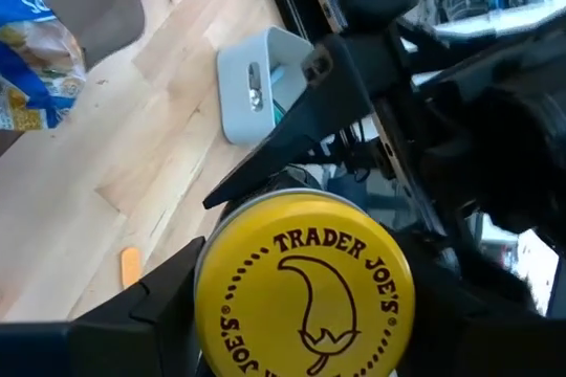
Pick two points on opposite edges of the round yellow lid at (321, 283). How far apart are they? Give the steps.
Physical size: about 4.6 cm
Edges: (196, 283), (412, 283)
Size in pixels = 412 - 196 = 216 px
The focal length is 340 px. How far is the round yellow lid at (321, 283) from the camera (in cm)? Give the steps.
Distance from the camera = focal length * physical size / size in pixels = 340 * 4.6 / 216 = 7.2 cm
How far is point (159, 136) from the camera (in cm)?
35.8
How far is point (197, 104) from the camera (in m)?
0.404
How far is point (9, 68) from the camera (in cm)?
17.0
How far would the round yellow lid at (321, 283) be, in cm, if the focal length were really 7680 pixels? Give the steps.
Distance from the camera = focal length * physical size / size in pixels = 7680 * 4.6 / 216 = 163.6 cm
